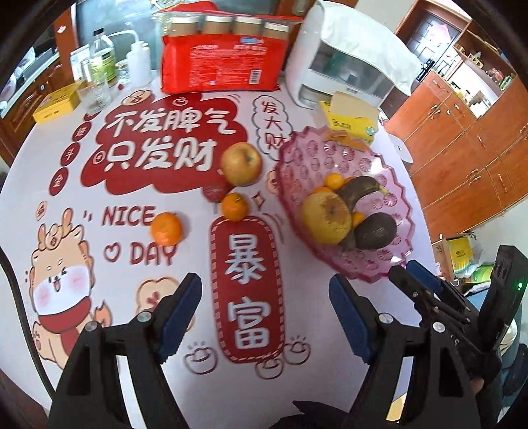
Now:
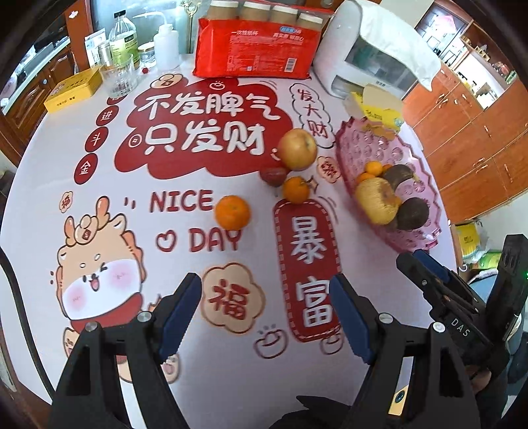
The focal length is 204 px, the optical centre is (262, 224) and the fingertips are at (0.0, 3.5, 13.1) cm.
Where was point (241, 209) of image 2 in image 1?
[172, 226]
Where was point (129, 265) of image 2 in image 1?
[82, 271]
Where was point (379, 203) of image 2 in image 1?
[323, 221]
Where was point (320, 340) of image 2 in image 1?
[255, 364]
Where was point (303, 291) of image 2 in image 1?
[235, 312]
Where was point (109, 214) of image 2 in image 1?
[71, 225]
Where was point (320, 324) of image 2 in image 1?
[254, 347]
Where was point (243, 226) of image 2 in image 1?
[177, 242]
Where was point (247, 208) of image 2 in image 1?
[181, 225]
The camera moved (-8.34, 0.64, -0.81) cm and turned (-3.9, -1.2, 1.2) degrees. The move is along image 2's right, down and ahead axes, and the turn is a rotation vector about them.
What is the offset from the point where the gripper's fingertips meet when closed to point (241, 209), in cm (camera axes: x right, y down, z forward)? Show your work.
In image 1: (172, 226)
Lens distortion: too large to triangulate
Estimated depth ≈ 24.7 cm
Right of the camera = (x - centre x) × depth / focal length = (241 - 262) × 24.7 / 204 = -2.5 cm
Down from the camera = (y - centre y) × depth / focal length = (209 - 224) × 24.7 / 204 = -1.8 cm
Offset = (right, down, depth) - fingertips = (-2.5, -1.8, 24.7) - (0.0, 3.5, 13.1) = (-2.5, -5.3, 11.6) cm
If I closed now, would that point be between the fingertips? no
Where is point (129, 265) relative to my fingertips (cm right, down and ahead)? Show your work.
In image 1: (82, 271)
Lens distortion: too large to triangulate
Estimated depth ≈ 22.4 cm
Right of the camera ≈ -17.7 cm
Down from the camera ≈ 5.5 cm
Offset = (right, down, depth) - fingertips = (-17.7, 5.5, 22.4) - (0.0, 3.5, 13.1) = (-17.7, 2.0, 9.3) cm
If I closed now, would that point be between the fingertips? no
